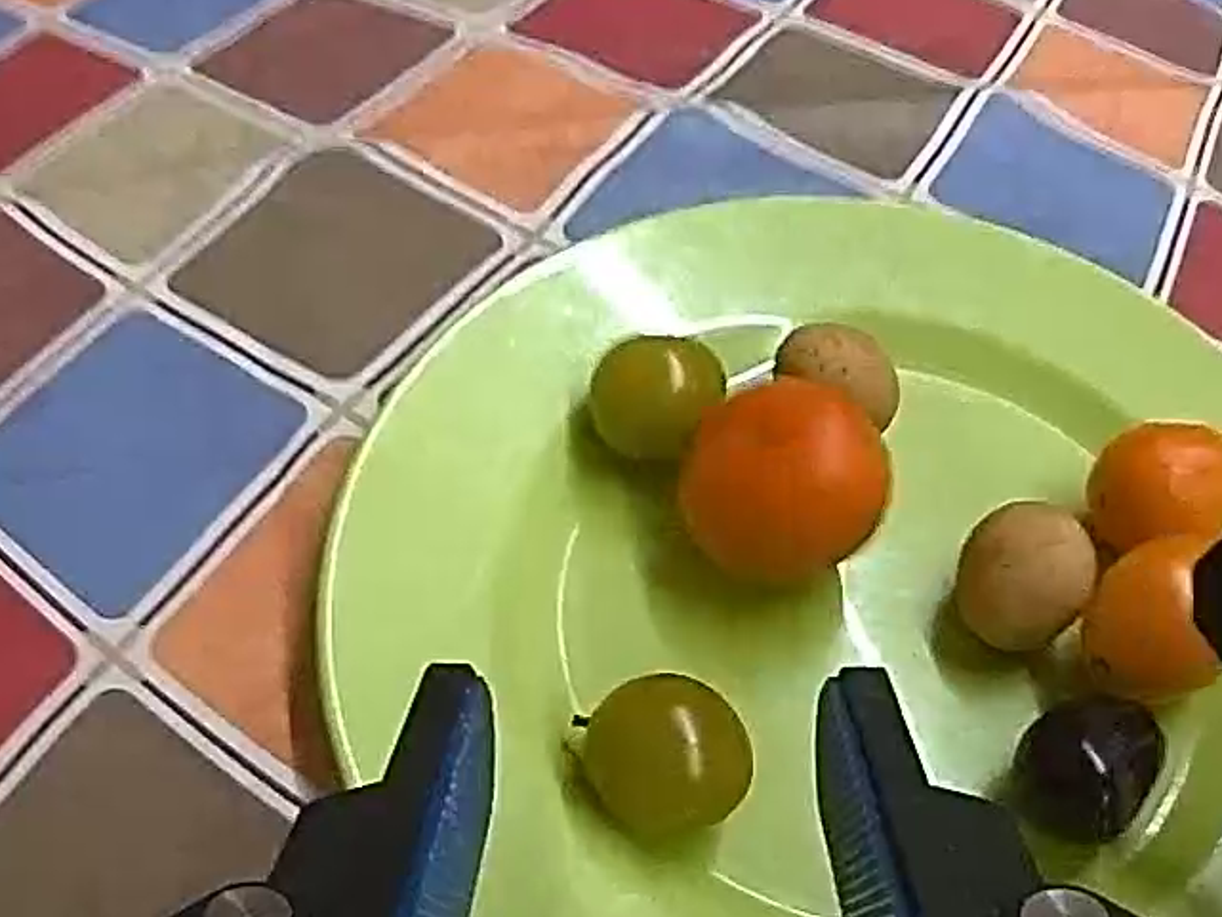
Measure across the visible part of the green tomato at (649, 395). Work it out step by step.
True size ≈ 2.9 cm
Edge pixels: (610, 450), (691, 337)
Apparent size = √((691 - 610)² + (450 - 337)²) = 139 px
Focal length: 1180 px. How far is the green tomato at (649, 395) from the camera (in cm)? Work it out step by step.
Depth = focal length × true size / apparent size = 1180 × 2.9 / 139 = 24.6 cm
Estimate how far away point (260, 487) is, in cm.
24.9
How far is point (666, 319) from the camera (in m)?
0.271
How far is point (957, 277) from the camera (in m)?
0.285
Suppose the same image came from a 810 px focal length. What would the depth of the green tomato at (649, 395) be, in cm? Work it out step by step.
Depth = focal length × true size / apparent size = 810 × 2.9 / 139 = 16.9 cm
